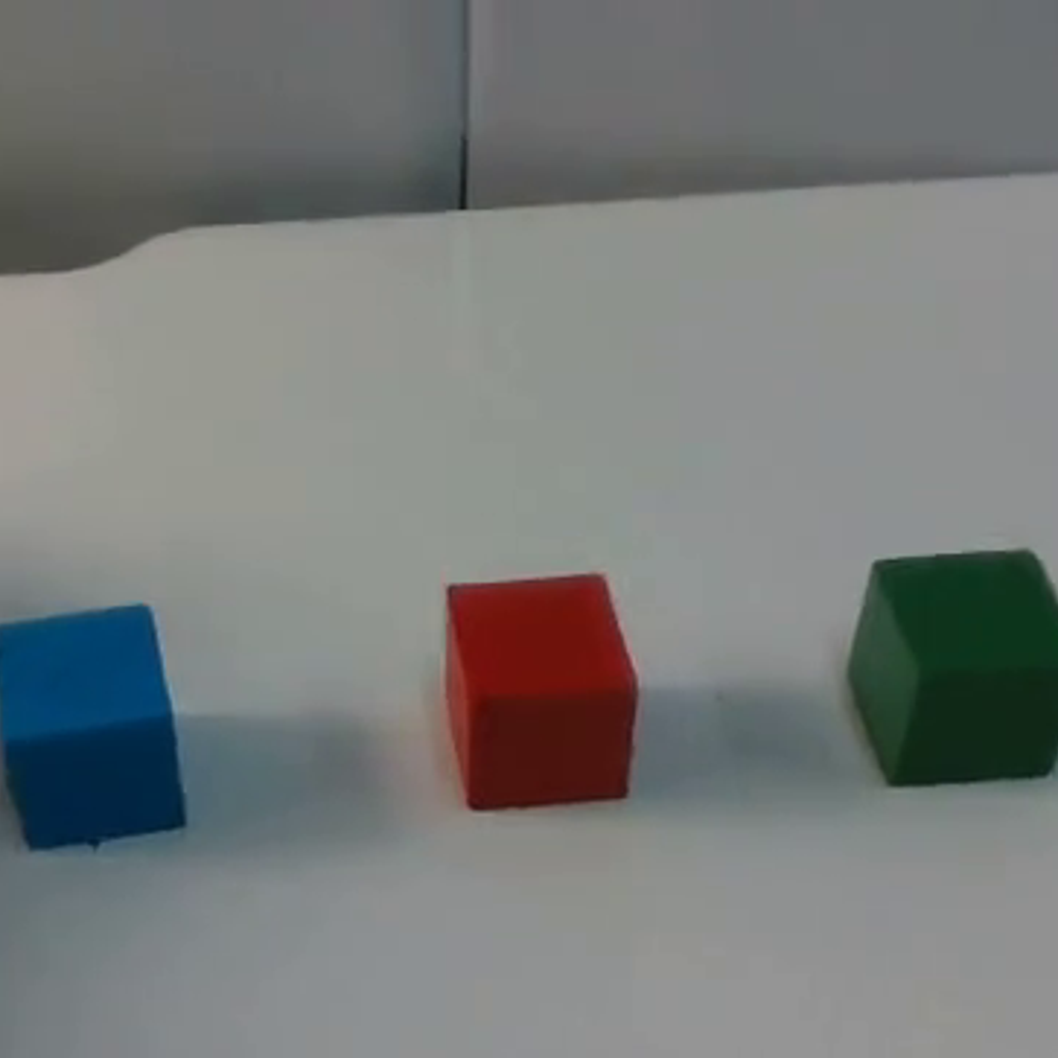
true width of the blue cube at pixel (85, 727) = 0.049 metres
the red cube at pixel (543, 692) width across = 0.058 metres
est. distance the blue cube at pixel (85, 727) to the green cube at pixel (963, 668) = 0.247 metres
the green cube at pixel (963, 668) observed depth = 0.500 metres
